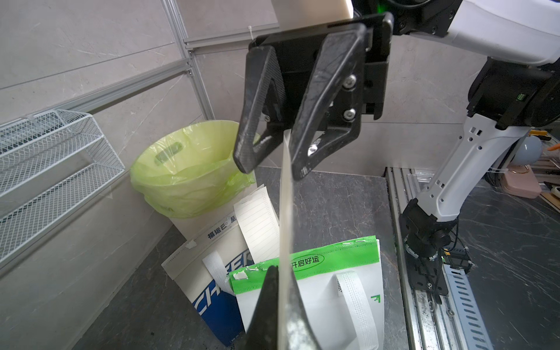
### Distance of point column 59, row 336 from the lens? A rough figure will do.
18 in

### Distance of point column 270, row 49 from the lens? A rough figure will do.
5 in

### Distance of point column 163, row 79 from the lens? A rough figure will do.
26 in

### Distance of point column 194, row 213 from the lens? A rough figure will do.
16 in

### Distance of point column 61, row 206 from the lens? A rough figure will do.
15 in

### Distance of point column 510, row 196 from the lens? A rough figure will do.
23 in

